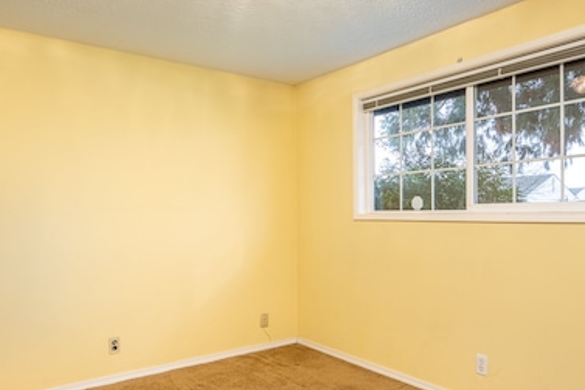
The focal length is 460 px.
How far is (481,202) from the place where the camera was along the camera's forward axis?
9.57 feet

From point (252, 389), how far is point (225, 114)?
224 cm

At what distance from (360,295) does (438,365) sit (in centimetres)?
86

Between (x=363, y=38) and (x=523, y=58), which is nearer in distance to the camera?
(x=523, y=58)

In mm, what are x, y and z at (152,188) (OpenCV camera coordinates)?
(-1073, -42, 3680)

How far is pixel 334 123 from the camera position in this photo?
4.02 m

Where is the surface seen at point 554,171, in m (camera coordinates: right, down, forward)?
(1.49, -0.13, 2.53)

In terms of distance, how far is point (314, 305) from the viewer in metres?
4.19

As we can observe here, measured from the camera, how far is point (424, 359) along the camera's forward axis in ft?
10.2

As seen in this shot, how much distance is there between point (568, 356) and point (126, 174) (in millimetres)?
3136

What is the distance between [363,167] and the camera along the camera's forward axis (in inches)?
150

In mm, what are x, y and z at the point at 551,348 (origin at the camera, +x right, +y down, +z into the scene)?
(1425, 845, 2412)

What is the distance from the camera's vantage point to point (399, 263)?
335 centimetres

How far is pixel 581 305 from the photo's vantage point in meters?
2.30

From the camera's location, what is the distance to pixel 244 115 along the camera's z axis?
418 cm

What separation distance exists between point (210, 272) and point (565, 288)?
8.72ft

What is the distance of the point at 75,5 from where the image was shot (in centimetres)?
279

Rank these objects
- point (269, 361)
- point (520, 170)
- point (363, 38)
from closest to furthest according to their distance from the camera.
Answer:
point (520, 170)
point (363, 38)
point (269, 361)

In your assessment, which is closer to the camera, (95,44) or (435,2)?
(435,2)

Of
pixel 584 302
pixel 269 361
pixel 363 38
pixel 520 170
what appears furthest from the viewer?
pixel 269 361

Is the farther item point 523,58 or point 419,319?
point 419,319

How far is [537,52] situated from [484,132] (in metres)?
0.56

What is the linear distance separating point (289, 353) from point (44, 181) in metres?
2.35
